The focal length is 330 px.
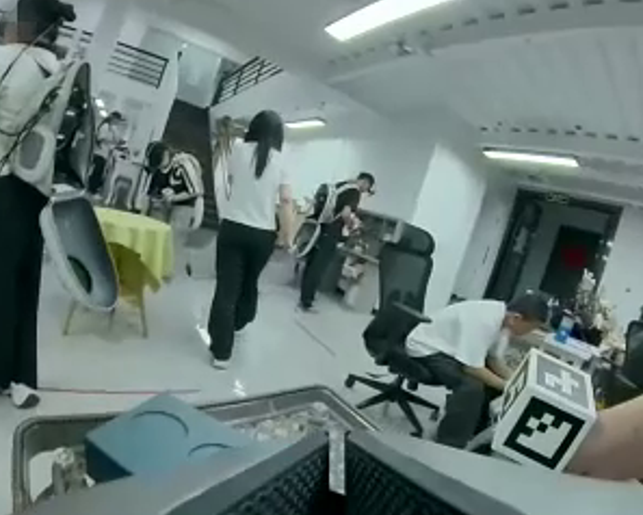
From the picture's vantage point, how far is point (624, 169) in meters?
3.02

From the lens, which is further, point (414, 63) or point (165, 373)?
point (414, 63)

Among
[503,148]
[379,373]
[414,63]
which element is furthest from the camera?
[503,148]

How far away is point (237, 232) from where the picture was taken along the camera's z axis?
195.8cm

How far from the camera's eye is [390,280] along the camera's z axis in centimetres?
190.7

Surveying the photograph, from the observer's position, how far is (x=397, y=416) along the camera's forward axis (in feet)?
6.01

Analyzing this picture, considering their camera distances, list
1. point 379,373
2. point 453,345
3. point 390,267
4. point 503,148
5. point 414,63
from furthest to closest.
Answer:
point 503,148, point 414,63, point 379,373, point 390,267, point 453,345

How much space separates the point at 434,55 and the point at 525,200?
303.1 centimetres

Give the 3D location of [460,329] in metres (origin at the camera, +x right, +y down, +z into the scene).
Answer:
(0.692, 0.363, 1.527)

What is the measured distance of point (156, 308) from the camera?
245.4 centimetres

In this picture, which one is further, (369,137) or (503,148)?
(369,137)

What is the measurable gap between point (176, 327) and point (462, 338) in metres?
1.90

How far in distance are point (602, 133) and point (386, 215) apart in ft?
9.12

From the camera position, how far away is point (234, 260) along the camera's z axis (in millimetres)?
1985

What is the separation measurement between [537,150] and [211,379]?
418.3 cm

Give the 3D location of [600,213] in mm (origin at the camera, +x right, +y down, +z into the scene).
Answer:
(4009, -685, 3789)

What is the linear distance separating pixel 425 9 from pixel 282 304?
309.3cm

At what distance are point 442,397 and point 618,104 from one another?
3.05 metres

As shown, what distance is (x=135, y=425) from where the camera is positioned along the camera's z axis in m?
0.37

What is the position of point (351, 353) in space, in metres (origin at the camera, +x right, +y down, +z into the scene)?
(0.252, 0.819, 2.688)

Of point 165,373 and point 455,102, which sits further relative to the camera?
point 455,102

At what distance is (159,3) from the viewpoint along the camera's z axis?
8.655ft

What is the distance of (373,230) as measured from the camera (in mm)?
4376
